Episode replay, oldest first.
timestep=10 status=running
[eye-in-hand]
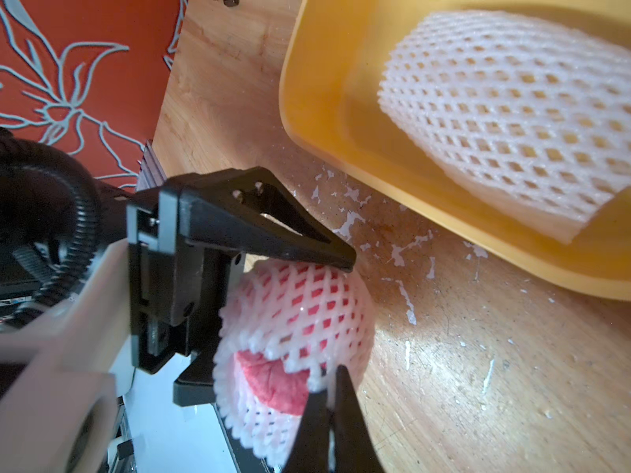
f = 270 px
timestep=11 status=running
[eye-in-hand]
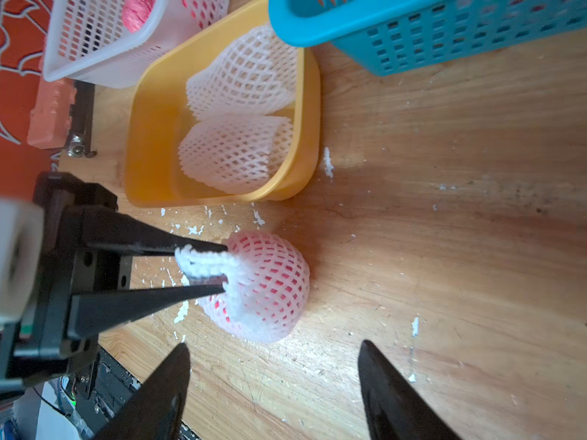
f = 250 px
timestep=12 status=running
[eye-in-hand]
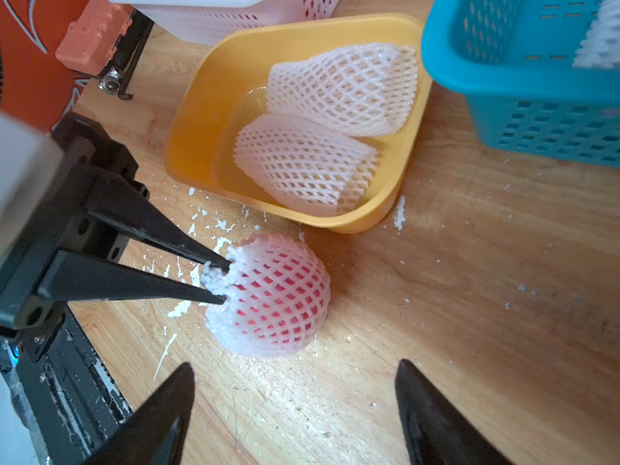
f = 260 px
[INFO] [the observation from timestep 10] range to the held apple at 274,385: 0.109 metres.
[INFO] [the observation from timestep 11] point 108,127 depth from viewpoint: 0.465 metres.
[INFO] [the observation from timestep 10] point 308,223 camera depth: 0.145 metres.
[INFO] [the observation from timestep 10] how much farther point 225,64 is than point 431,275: 0.223 metres.
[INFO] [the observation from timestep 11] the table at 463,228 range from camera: 0.178 metres.
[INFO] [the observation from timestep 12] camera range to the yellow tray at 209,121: 0.302 metres.
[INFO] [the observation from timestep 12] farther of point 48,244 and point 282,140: Point 282,140.
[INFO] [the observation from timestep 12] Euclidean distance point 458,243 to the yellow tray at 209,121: 0.284 metres.
